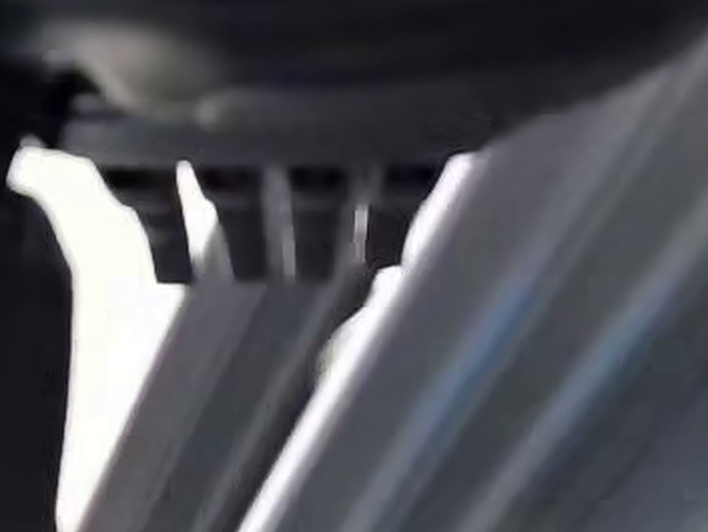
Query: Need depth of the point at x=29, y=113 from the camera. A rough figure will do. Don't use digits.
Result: six centimetres
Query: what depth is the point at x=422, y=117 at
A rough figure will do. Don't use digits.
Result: six centimetres
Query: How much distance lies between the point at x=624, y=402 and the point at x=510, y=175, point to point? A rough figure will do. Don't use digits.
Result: seven centimetres
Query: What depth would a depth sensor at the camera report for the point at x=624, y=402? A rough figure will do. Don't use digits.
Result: seventeen centimetres
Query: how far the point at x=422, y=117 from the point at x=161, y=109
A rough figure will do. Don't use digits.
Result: three centimetres
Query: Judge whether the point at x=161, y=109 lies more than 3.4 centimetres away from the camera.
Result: yep
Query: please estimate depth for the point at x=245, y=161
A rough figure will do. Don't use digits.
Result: seven centimetres
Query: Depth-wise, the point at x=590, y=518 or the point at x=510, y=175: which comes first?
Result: the point at x=510, y=175
